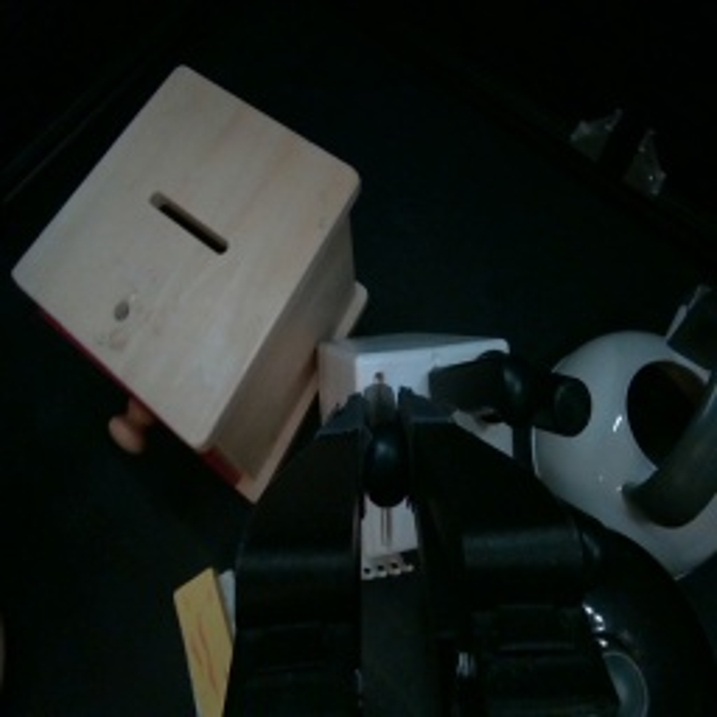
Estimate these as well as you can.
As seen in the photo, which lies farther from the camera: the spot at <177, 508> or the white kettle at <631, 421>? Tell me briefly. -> My answer is the spot at <177, 508>.
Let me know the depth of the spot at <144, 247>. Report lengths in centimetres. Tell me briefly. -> I'd estimate 27.3 centimeters.
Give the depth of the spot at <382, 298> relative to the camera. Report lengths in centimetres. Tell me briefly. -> It's roughly 37.4 centimeters from the lens.
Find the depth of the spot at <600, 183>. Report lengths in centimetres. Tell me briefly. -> Somewhere near 39.1 centimeters.
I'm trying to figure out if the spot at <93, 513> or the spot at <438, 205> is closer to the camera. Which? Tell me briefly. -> The spot at <93, 513>, by the look of it.
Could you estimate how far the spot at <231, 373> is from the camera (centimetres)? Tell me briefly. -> The spot at <231, 373> sits about 23.9 centimeters away.
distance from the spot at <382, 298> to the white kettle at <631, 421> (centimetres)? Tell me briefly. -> It's about 19.4 centimeters.
